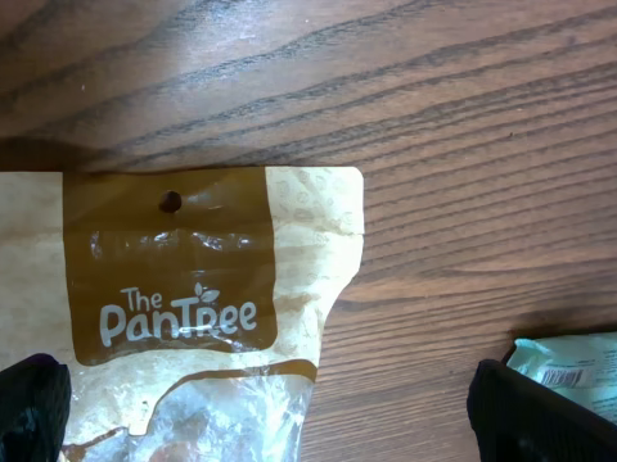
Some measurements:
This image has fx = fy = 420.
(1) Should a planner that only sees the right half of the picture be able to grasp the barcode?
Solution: Yes
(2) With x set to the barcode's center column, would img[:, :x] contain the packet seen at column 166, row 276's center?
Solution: Yes
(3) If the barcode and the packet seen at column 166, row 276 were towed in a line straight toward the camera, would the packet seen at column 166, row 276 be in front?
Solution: Yes
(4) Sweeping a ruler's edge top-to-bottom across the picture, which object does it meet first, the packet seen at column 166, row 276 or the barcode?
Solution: The packet
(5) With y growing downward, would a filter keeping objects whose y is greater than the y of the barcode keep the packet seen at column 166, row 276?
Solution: No
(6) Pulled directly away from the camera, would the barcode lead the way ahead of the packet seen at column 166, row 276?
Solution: Yes
